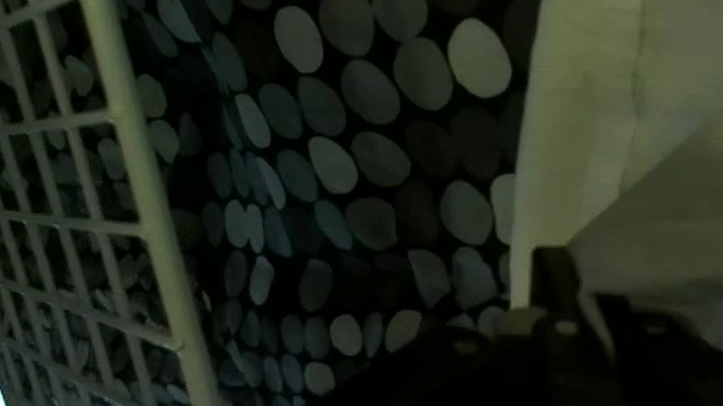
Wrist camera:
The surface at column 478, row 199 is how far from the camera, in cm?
approximately 29.6 cm

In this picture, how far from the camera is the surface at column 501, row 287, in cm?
approximately 29.9 cm

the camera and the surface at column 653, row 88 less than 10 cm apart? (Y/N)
N

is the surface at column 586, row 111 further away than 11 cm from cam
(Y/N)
Y

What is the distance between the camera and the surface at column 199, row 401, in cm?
approximately 17.8 cm

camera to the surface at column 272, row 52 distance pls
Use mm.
approximately 352 mm

